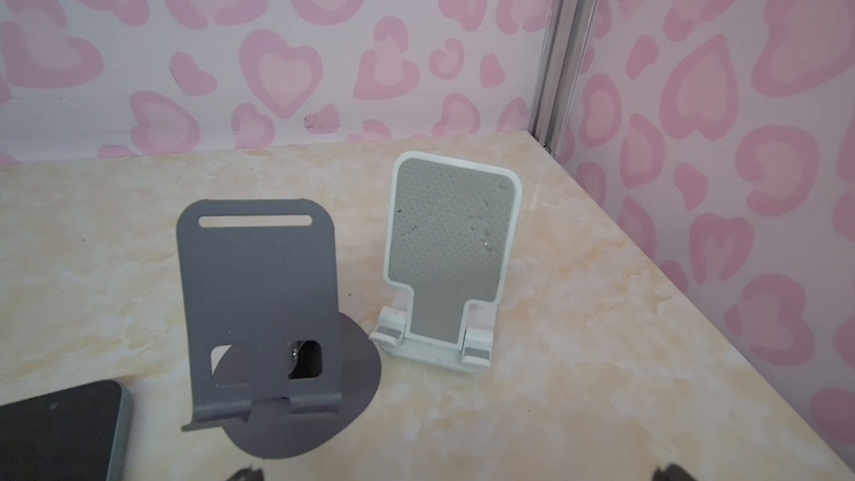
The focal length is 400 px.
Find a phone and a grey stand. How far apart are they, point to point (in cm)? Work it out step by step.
Phone: pixel (9, 478), depth ≈ 16.2 cm
Grey stand: pixel (260, 301), depth ≈ 16.0 cm
Offset across the image ≈ 12.4 cm
Depth offset = 16.2 − 16.0 = 0.2 cm
Distance = √(offset across the image² + depth offset²) = √(12.4² + 0.2²) = 12.4 cm
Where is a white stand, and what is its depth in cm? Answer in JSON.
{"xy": [451, 251], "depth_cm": 20.7}
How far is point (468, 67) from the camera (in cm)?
44.1
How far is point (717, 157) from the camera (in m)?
0.319
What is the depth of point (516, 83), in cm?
47.0
